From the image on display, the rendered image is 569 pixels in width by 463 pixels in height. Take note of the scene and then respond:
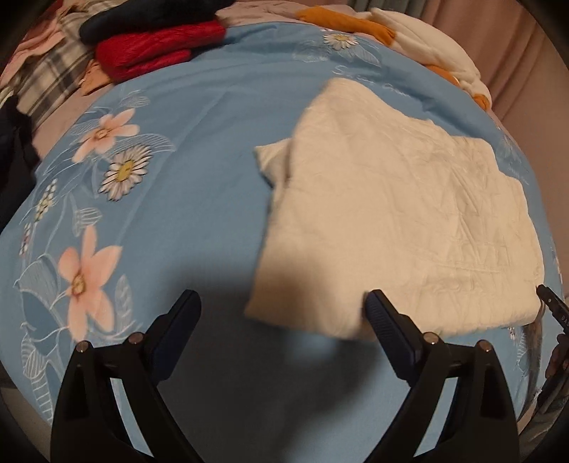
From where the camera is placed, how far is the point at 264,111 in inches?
9.03

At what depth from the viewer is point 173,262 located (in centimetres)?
14.0

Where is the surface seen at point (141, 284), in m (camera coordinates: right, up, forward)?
(-0.101, -0.035, 0.128)

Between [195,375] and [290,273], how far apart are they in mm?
87

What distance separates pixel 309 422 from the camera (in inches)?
3.82

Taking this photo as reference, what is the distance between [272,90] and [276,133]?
0.109m

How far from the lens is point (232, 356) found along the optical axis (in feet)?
0.379

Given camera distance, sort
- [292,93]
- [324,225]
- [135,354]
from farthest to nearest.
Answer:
[292,93]
[324,225]
[135,354]

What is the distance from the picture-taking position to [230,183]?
175 millimetres

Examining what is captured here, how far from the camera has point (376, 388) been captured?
110 mm

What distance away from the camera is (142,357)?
2.24 inches

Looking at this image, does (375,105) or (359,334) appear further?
(375,105)

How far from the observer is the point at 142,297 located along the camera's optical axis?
0.407 feet

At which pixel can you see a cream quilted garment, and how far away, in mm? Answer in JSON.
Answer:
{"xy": [398, 227], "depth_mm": 136}

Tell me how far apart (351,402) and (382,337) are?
0.196ft

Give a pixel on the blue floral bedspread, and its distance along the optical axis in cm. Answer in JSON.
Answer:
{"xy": [177, 149], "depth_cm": 18.6}

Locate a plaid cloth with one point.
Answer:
[46, 78]

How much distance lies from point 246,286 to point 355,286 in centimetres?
6.9

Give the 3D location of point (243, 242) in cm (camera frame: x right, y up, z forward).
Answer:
(-2.9, -0.5, 15.3)

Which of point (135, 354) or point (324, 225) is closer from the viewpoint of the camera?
point (135, 354)
